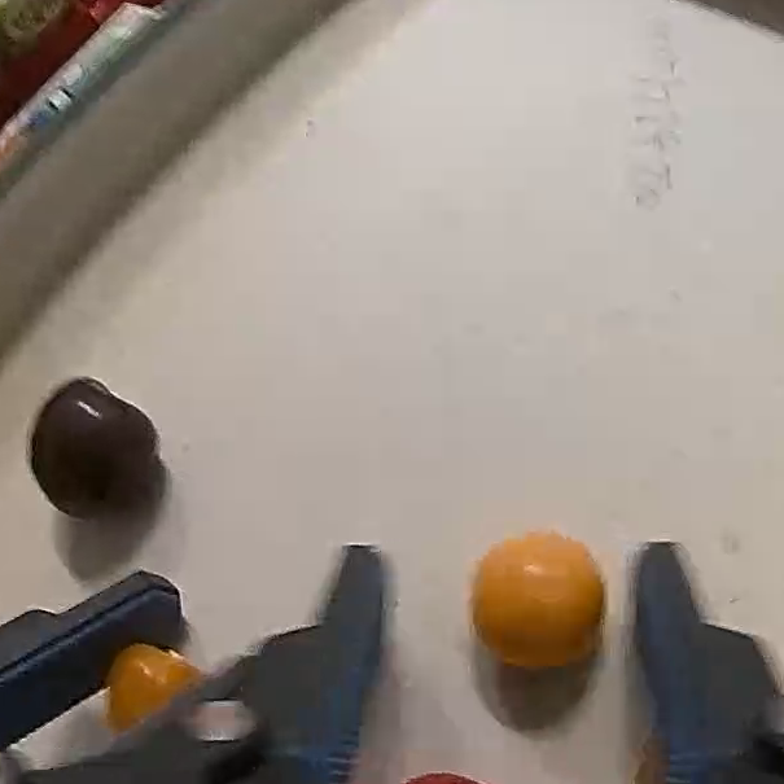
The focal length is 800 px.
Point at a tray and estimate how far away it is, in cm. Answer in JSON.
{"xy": [614, 200], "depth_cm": 16.8}
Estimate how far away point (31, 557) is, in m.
0.151
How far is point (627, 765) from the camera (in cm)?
12.0
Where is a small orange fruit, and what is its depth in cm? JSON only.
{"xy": [535, 586], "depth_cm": 11.5}
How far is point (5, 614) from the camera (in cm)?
14.6
